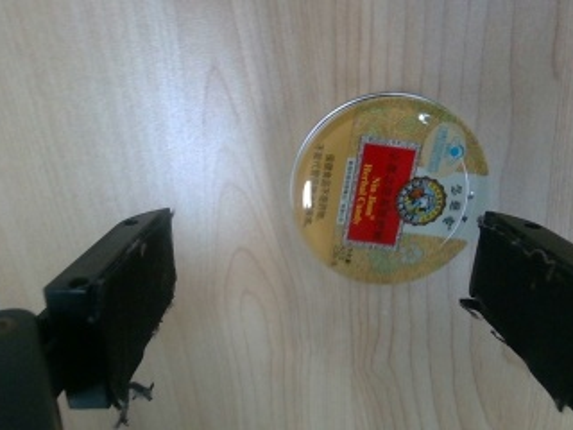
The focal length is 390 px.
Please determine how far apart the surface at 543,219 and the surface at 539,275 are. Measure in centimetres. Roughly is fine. 11 cm.
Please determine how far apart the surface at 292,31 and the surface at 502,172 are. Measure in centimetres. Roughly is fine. 10 cm.
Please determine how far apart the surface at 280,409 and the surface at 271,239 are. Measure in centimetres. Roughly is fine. 9 cm.
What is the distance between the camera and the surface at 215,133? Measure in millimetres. 157 mm.
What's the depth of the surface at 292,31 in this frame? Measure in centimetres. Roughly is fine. 14 cm.
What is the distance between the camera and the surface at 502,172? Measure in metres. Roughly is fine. 0.16 m.
